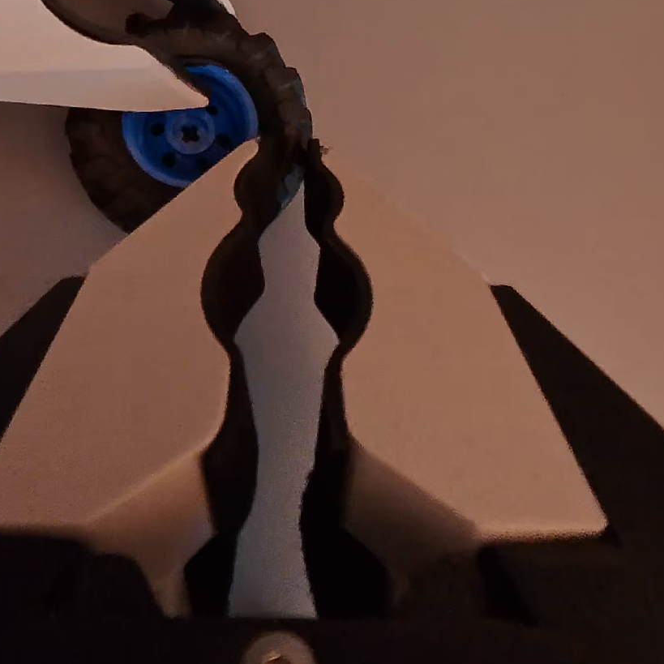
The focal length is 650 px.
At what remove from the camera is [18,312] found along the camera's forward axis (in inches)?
6.24

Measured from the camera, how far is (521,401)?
8.1 centimetres

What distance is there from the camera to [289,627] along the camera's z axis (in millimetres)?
57

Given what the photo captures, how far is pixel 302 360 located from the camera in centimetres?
17.3

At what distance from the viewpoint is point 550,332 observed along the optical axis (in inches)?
3.58

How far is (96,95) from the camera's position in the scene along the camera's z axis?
12.3 centimetres

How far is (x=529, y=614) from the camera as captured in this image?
0.064 meters
